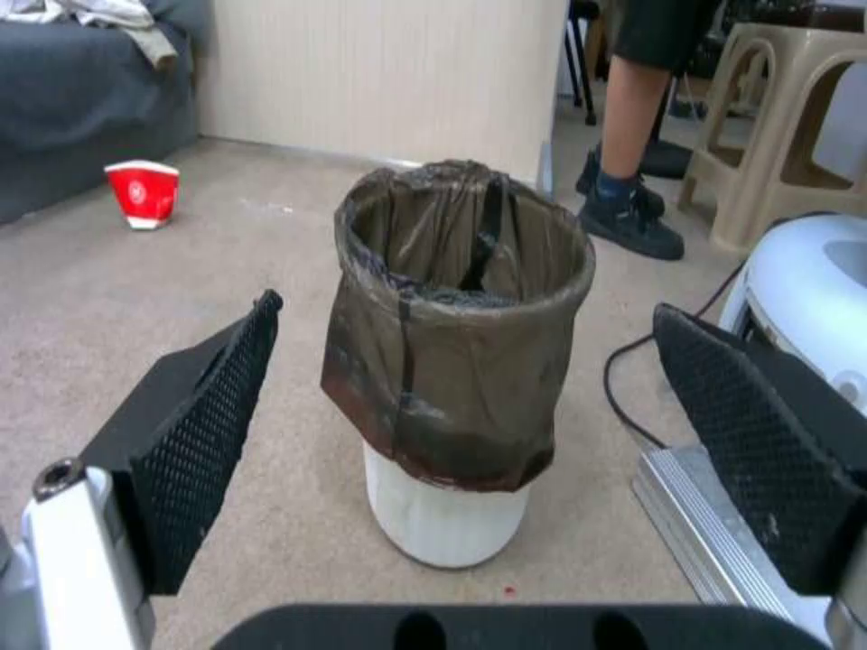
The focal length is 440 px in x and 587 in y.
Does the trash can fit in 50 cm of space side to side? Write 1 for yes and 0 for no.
1

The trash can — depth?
It's 55.7 cm away.

